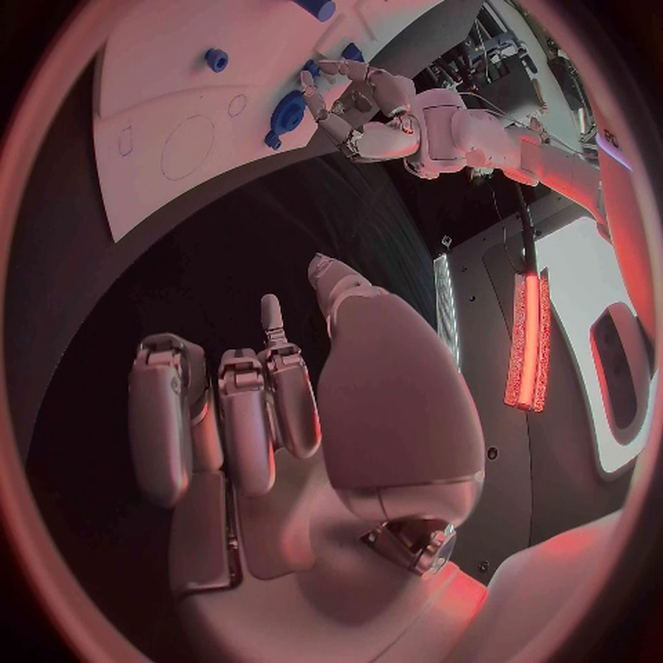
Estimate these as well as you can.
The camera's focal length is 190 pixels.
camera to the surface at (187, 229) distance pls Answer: 8.3 inches
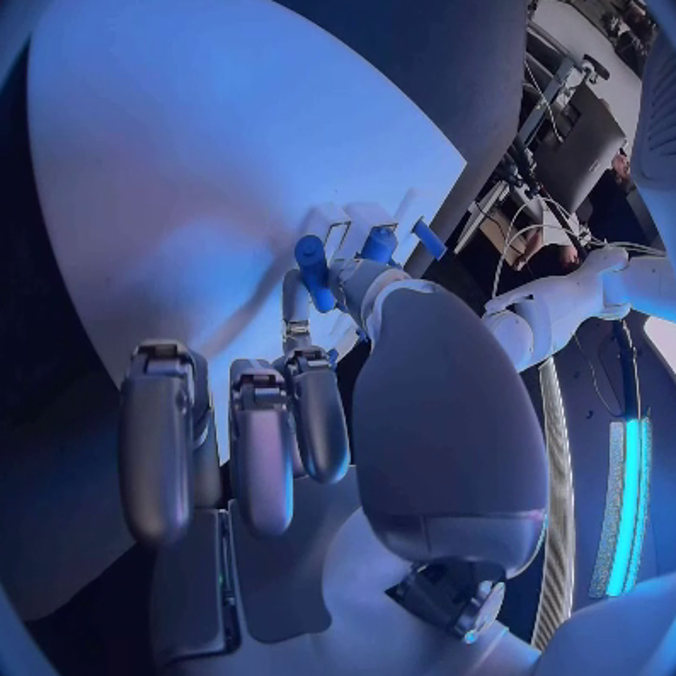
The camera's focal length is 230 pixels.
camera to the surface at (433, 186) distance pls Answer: 8.6 inches
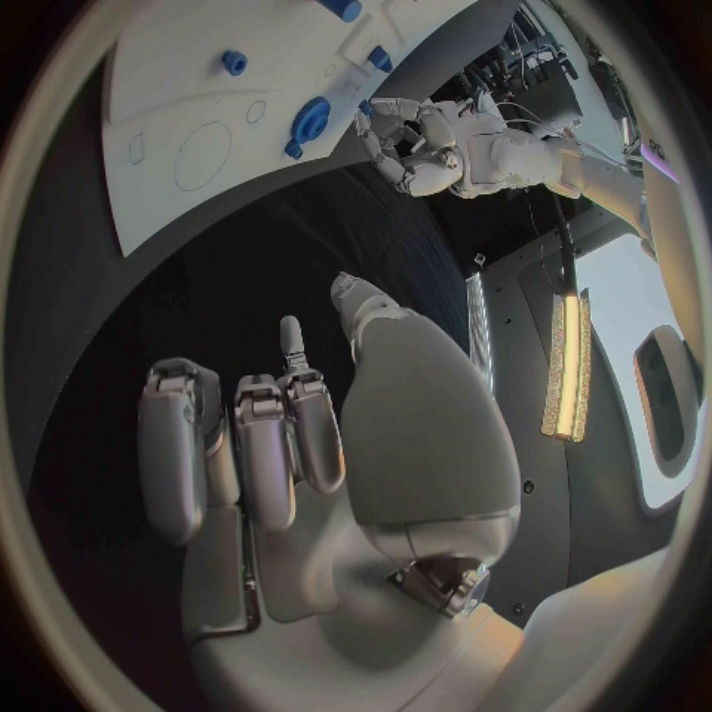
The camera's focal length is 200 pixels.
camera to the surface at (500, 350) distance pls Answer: 73.0 inches
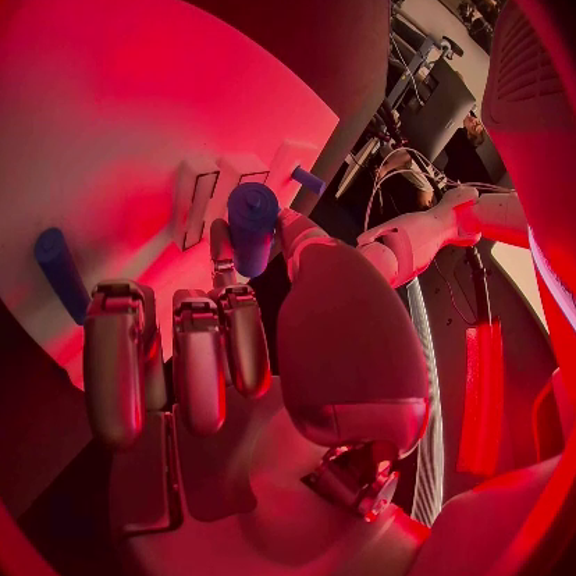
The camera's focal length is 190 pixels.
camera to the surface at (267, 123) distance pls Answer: 4.9 inches
